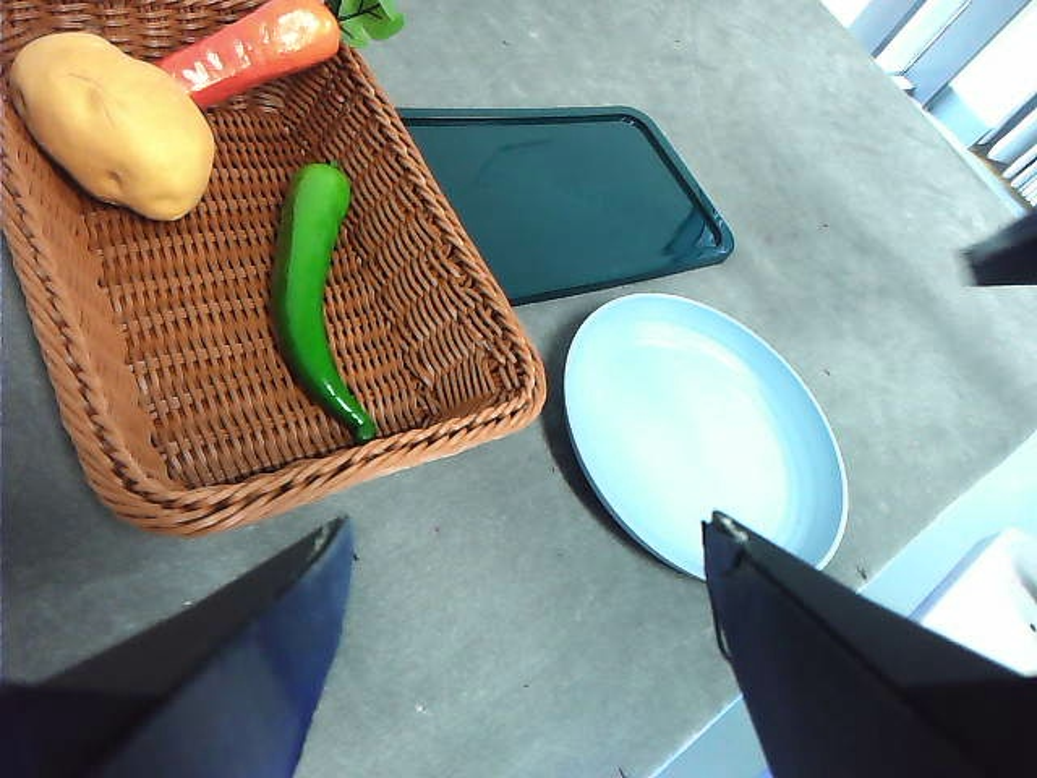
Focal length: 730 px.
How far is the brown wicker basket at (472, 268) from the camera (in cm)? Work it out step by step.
True size ≈ 20.4 cm
Opposite edges: (26, 296), (423, 160)
Apparent size = √((423 − 26)² + (296 − 160)²) = 420 px
Depth = focal length × true size / apparent size = 730 × 20.4 / 420 = 35.5 cm
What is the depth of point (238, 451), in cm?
32.5
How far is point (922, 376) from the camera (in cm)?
61.1
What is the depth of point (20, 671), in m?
0.26
